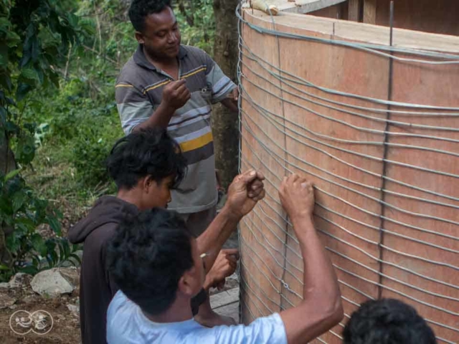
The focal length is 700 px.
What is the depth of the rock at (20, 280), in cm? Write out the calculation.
Endpoints: (8, 281), (31, 279)
Physical size ≈ 13.6 cm
Apparent size = √((31 − 8)² + (281 − 279)²) = 23 px
Depth = focal length × physical size / apparent size = 700 × 13.6 / 23 = 413.9 cm
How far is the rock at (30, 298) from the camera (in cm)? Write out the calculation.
Endpoints: (22, 300), (37, 298)
Physical size ≈ 9.0 cm
Apparent size = √((37 − 22)² + (300 − 298)²) = 15 px
Depth = focal length × physical size / apparent size = 700 × 9.0 / 15 = 420.0 cm
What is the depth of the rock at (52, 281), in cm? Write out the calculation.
Endpoints: (30, 284), (72, 284)
Physical size ≈ 25.5 cm
Apparent size = 72 − 30 = 42 px
Depth = focal length × physical size / apparent size = 700 × 25.5 / 42 = 425.0 cm
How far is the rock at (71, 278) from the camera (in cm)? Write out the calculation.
Endpoints: (74, 266), (74, 288)
Physical size ≈ 13.7 cm
Apparent size = 288 − 266 = 22 px
Depth = focal length × physical size / apparent size = 700 × 13.7 / 22 = 435.9 cm
